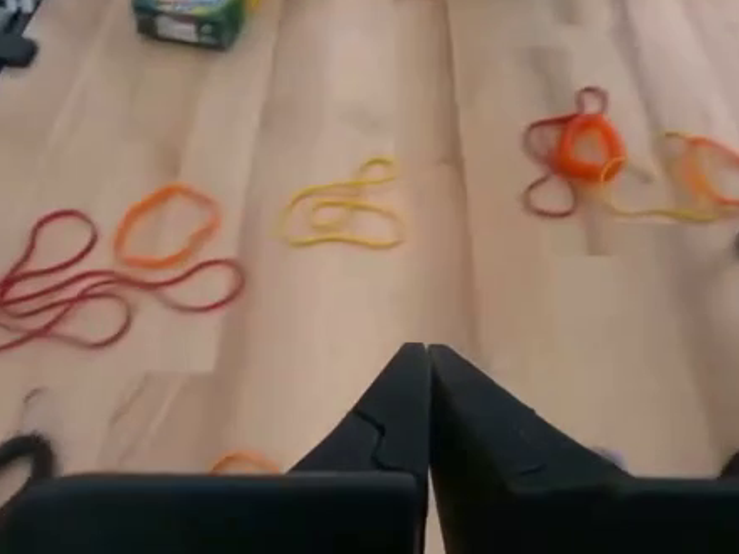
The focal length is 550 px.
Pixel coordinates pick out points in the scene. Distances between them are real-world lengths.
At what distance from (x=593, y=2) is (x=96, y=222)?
43.4 cm

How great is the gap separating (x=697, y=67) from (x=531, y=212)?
216 mm

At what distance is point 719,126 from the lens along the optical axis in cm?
38.2

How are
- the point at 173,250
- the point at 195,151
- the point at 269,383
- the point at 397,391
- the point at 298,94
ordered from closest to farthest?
the point at 397,391 < the point at 269,383 < the point at 173,250 < the point at 195,151 < the point at 298,94

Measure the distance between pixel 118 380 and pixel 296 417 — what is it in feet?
0.30

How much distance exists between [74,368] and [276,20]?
30.8cm

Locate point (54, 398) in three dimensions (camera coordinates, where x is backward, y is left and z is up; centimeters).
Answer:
(-27.2, 15.6, -6.0)

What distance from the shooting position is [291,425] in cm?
26.7

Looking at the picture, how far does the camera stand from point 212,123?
375mm

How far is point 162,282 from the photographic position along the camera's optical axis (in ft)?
1.01

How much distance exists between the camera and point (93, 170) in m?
0.35

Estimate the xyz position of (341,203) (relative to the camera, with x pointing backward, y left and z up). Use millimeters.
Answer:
(-340, 17, 46)

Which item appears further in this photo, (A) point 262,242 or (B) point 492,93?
(B) point 492,93

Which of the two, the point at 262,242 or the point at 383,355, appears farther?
the point at 262,242

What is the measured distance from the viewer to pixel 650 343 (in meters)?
0.29

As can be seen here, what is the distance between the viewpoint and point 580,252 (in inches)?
12.71

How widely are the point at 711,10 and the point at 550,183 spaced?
0.27 m

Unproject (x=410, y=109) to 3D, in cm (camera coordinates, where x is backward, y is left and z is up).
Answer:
(-38.5, -2.9, 11.9)

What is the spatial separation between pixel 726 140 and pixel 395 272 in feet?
0.86

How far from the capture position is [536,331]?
29.5 centimetres

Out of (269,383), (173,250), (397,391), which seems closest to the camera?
(397,391)

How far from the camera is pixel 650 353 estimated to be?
288 millimetres

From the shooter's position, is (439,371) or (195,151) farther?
(195,151)
